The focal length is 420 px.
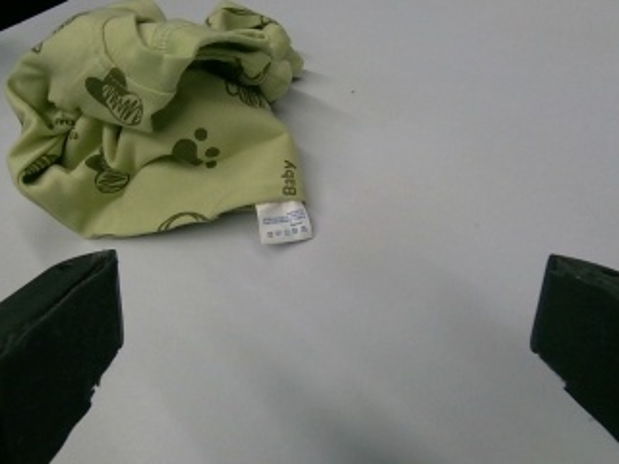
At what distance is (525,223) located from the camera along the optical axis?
7.51 inches

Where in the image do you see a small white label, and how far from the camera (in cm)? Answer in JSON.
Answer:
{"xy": [281, 221], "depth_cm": 20.2}

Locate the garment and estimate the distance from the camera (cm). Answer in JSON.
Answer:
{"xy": [155, 126], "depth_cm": 21.0}

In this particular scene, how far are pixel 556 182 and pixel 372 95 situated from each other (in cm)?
12.1

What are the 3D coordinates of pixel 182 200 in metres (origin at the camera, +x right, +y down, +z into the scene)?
(-0.066, -0.017, 0.215)

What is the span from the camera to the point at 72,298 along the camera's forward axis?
0.068 meters

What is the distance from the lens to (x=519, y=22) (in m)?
0.301

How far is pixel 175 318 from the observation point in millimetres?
185

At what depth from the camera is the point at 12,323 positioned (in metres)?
0.058

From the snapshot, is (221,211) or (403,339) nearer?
(403,339)

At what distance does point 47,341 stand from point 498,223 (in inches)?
7.16

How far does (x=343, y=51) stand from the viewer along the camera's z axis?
0.315 metres

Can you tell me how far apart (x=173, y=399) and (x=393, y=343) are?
88 mm

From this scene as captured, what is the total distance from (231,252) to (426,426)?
0.114 m

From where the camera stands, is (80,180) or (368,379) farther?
(80,180)

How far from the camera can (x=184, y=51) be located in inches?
7.16

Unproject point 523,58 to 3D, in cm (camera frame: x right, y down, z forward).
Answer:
(13.4, -10.9, 27.1)

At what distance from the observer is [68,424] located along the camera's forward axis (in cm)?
6.7
